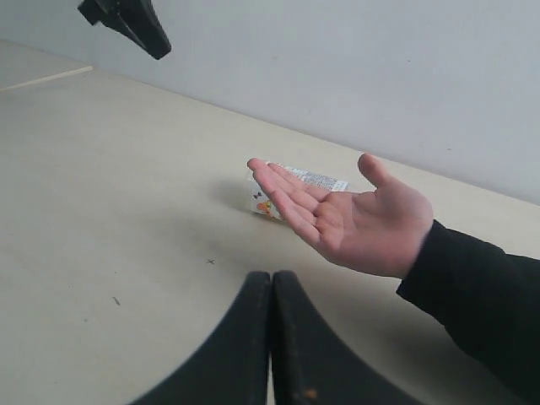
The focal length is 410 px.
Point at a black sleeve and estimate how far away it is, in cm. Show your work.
Position in the image: (481, 290)
Endpoints: (466, 351), (516, 256)
Span in pixels = √((516 − 466)² + (351 − 256)²) = 107 px
Actual span ≈ 7.9 cm
Distance = focal length × actual span / span in pixels = 410 × 7.9 / 107 = 30.3 cm
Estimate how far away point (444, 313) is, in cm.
31.0
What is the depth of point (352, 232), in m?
0.345
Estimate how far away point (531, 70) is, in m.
0.559
